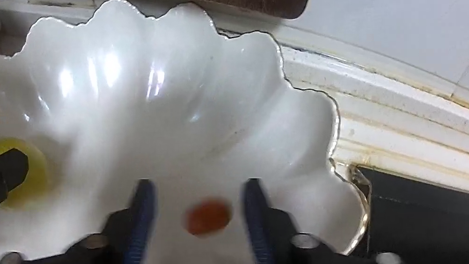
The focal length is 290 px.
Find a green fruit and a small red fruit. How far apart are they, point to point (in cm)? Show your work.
Green fruit: at (35, 181), depth ≈ 15.9 cm
Small red fruit: at (208, 216), depth ≈ 17.6 cm
Gap in the image plane ≈ 11.3 cm
Depth gap = 17.6 − 15.9 = 1.7 cm
Total distance = √(gap in the image plane² + depth gap²) = √(11.3² + 1.7²) = 11.4 cm
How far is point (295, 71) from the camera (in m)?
0.219
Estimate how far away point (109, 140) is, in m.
0.213
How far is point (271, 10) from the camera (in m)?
0.158
